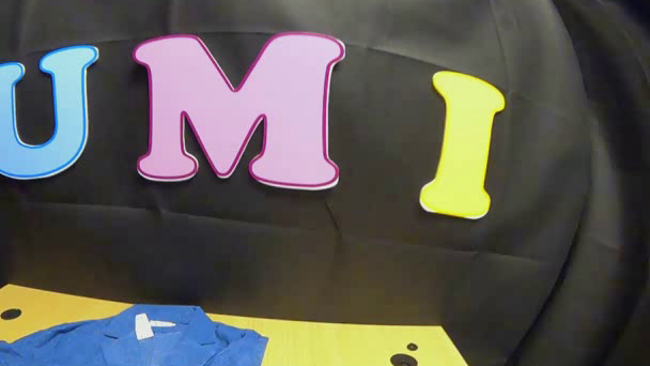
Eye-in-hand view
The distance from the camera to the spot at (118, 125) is 20 inches.
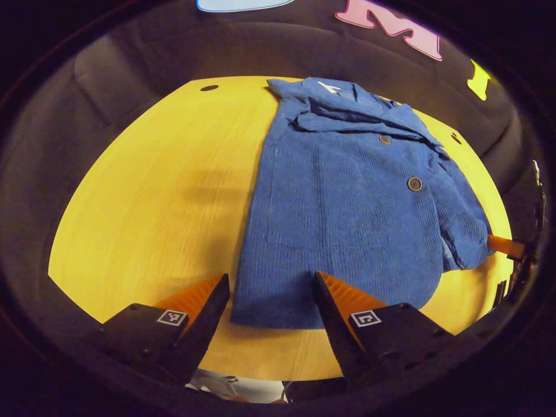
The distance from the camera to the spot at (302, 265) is 6 inches.
